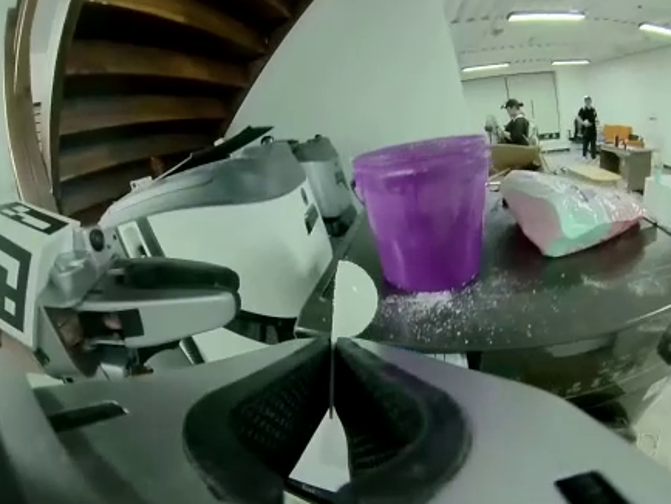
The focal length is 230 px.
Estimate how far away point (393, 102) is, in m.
1.402
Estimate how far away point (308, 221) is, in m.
0.634
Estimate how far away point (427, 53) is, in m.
1.239
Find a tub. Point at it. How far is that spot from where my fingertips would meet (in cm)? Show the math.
Where the fingertips would meet: at (318, 335), depth: about 10.7 cm
Tub: at (424, 215), depth: about 23.1 cm
Ahead = object depth - fingertip depth = 23.1 - 10.7 = 12.4 cm
Right of the fingertips: about 10.0 cm
Down from the fingertips: about -6.3 cm
Total distance = sqrt(ahead^2 + right^2 + down^2) = sqrt(12.4^2 + 10.0^2 + (-6.3)^2) = 17.1 cm
